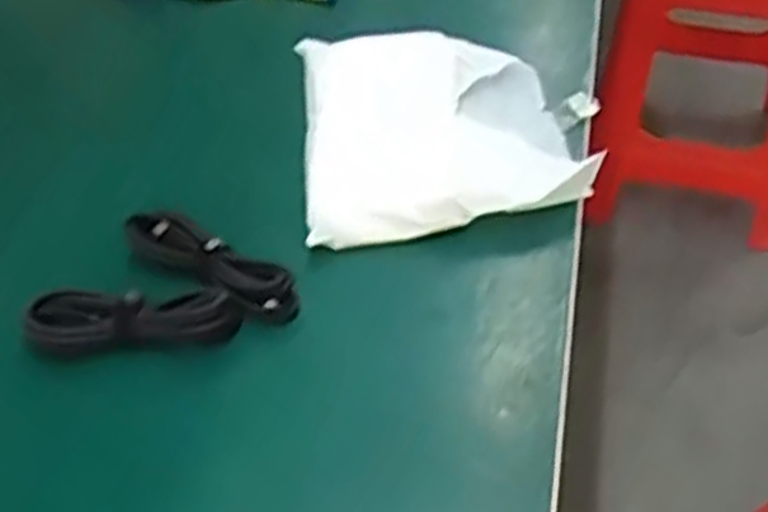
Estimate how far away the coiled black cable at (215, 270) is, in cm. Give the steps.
Edge pixels: (125, 221), (299, 310)
Real span ≈ 10.9 cm
Span in the image = √((299 - 125)² + (310 - 221)²) = 195 px
Focal length ≈ 920 px
Depth = focal length · real span / span in the image = 920 · 10.9 / 195 = 51.4 cm
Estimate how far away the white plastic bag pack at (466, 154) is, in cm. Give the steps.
Edge pixels: (304, 154), (601, 154)
Real span ≈ 18.7 cm
Span in the image = 601 - 304 = 297 px
Depth = focal length · real span / span in the image = 920 · 18.7 / 297 = 57.9 cm
